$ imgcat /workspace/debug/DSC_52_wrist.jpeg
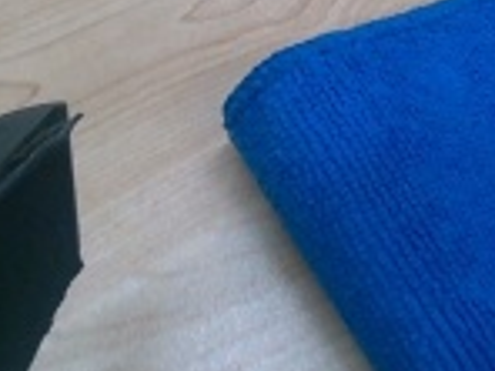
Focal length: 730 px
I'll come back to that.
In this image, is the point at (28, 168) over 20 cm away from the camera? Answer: no
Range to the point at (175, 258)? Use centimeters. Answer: Estimated at 15.0 cm.
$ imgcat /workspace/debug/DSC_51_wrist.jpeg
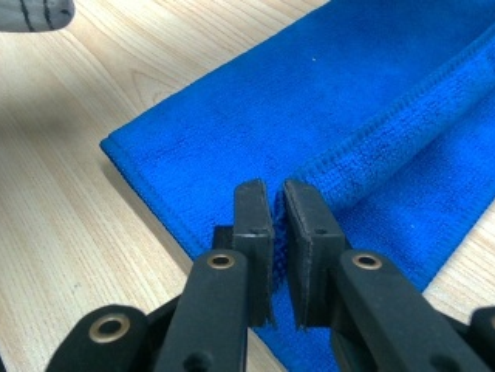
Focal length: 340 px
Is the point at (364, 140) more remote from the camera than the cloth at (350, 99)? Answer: no
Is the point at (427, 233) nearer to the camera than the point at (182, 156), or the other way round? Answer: The point at (427, 233) is nearer.
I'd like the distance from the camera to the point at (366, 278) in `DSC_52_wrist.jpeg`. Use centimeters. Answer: Roughly 13.8 cm.
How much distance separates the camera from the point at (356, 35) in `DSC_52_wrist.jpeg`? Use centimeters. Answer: I'd say 15.3 cm.
